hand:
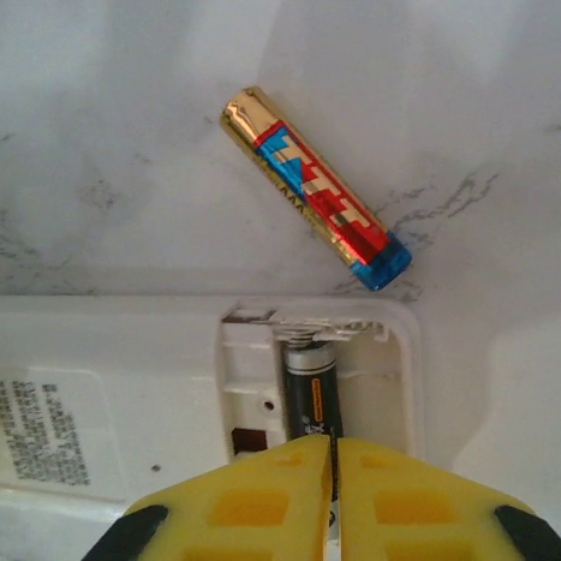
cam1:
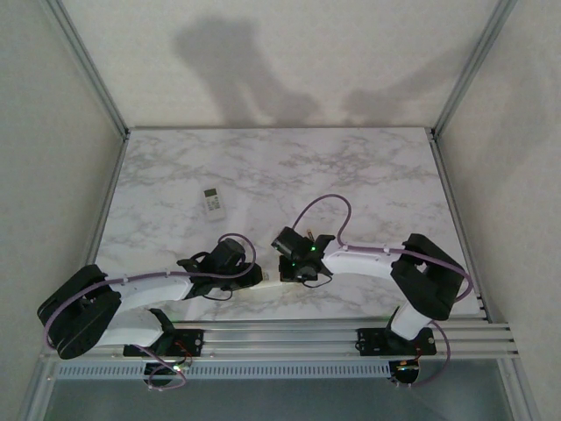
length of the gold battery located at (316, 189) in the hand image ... 4.2 centimeters
